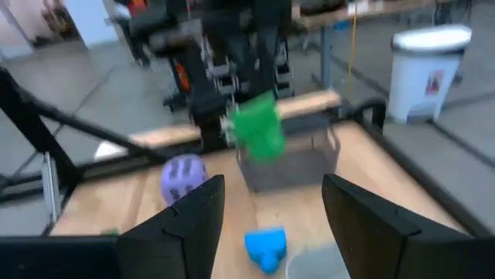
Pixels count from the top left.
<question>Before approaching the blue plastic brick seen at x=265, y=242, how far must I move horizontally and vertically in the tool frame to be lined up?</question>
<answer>right 0.6 inches; down 8.7 inches</answer>
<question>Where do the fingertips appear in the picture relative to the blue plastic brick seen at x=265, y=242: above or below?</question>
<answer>above</answer>
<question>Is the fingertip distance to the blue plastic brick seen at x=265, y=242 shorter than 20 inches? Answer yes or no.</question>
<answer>yes</answer>
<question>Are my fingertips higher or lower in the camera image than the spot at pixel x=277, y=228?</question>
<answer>higher</answer>
